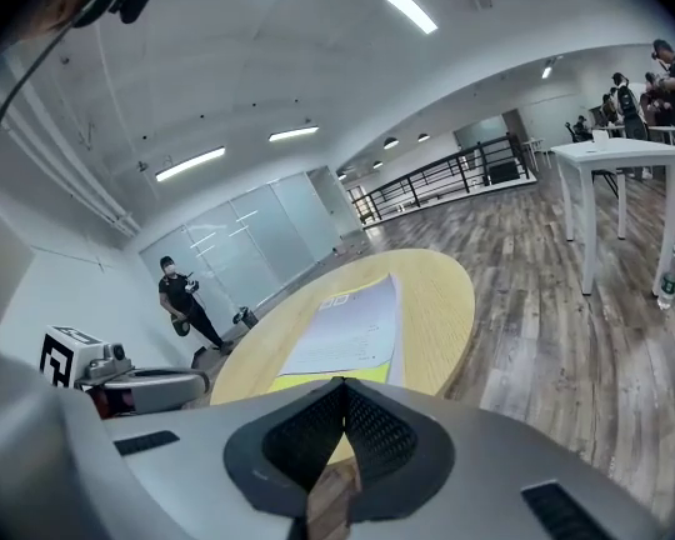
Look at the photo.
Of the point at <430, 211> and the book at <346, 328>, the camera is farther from the point at <430, 211>.
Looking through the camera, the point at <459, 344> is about 0.17 m away.
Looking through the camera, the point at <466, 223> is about 2.31 m away.
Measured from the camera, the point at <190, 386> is 0.14 m away.
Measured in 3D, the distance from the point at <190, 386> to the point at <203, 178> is 4.77 m.
